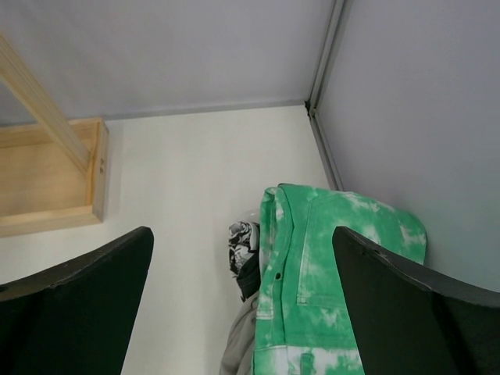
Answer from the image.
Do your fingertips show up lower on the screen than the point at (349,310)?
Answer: No.
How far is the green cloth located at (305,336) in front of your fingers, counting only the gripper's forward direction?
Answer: ~1.3 cm.
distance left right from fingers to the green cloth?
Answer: 6.5 cm right.
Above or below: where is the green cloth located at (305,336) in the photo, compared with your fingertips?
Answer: Below.
